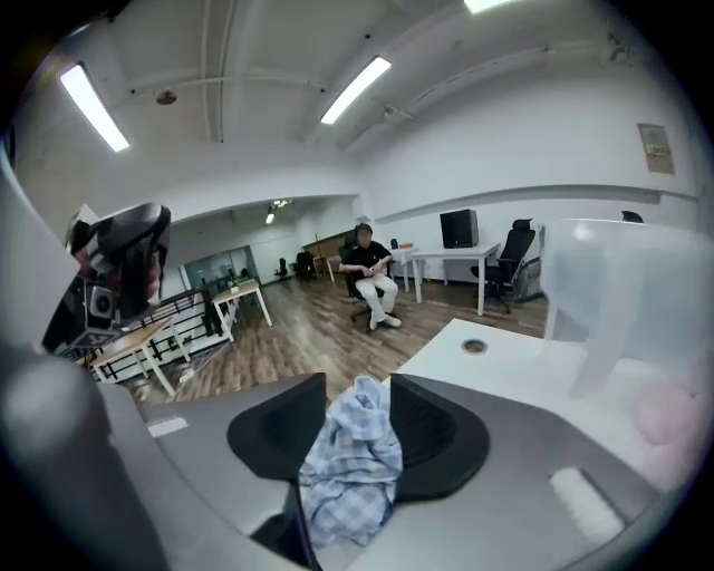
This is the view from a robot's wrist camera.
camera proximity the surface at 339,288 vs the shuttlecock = Not found
farther from viewpoint the seated person vs the surface at 331,141 = surface at 331,141
